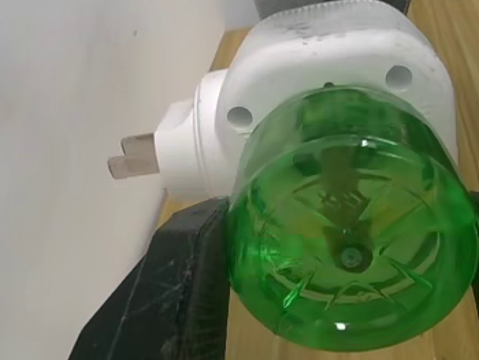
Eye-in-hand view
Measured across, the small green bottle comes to 4cm.
